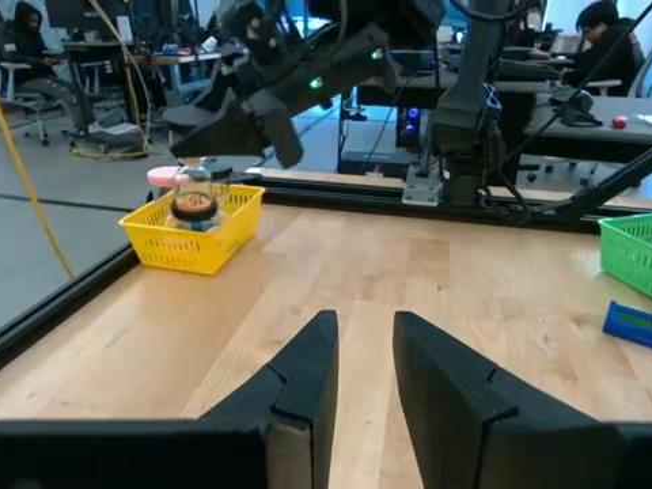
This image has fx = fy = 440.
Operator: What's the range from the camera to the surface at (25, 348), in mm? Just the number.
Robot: 358
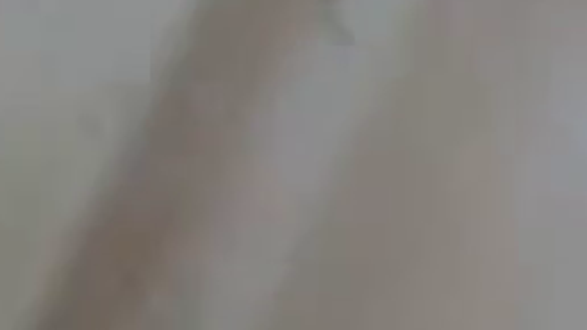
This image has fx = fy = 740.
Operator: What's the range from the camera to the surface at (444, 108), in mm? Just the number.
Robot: 181
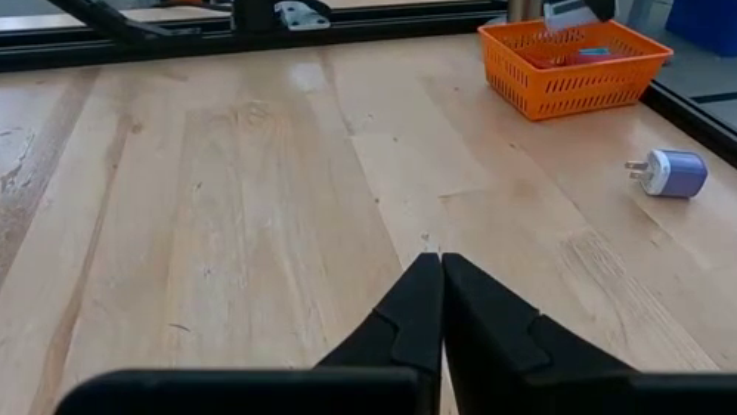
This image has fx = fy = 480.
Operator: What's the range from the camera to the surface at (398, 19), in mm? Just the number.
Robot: 599
